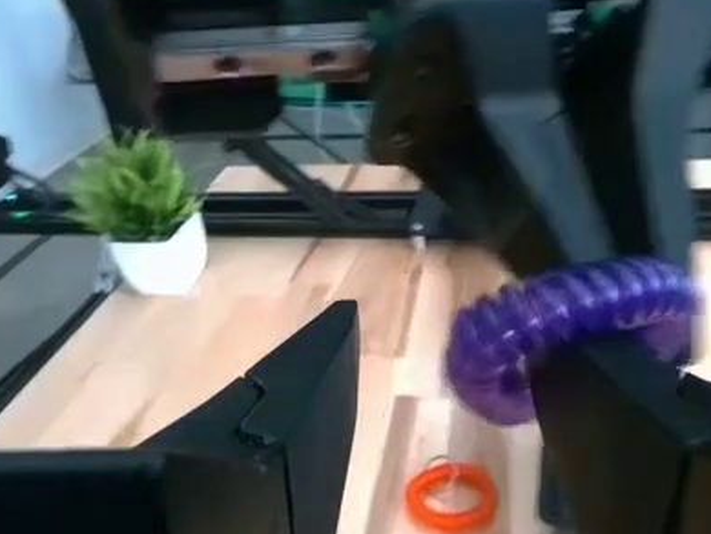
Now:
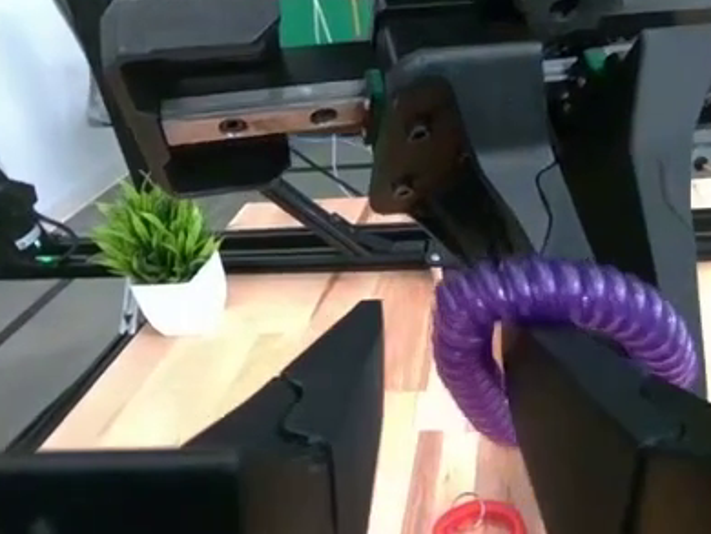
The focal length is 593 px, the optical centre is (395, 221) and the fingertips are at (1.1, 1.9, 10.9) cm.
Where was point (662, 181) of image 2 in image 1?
[666, 136]
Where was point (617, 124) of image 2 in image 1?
[616, 75]
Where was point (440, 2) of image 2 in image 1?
out of view
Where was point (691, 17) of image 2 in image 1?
out of view
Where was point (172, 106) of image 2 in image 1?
[166, 39]
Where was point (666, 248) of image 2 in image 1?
[670, 208]
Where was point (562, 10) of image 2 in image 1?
out of view
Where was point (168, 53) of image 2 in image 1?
out of view
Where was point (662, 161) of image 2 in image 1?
[667, 115]
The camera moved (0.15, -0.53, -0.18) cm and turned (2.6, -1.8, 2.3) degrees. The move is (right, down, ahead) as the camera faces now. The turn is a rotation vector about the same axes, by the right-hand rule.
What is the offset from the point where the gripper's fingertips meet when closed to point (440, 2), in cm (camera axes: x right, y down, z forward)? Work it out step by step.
In image 1: out of view, so can't triangulate
Depth ≈ 13.2 cm
Right of the camera = (x − centre x) × depth / focal length = (440 − 395) × 13.2 / 593 = 1.0 cm
Down from the camera = (y − centre y) × depth / focal length = (2 − 221) × 13.2 / 593 = -4.9 cm
From the fingertips = (right, down, depth) − fingertips = (1.0, -4.9, 13.2) − (1.1, 1.9, 10.9) = (-0.1, -6.8, 2.3) cm
Between the fingers? no
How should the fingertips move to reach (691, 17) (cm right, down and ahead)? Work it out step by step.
In image 1: out of view, so can't triangulate
Depth ≈ 14.1 cm
Right of the camera = (x − centre x) × depth / focal length = (691 − 395) × 14.1 / 593 = 7.0 cm
Down from the camera = (y − centre y) × depth / focal length = (17 − 221) × 14.1 / 593 = -4.9 cm
From the fingertips = (right, down, depth) − fingertips = (7.0, -4.9, 14.1) − (1.1, 1.9, 10.9) = (5.9, -6.8, 3.2) cm
Between the fingers? no
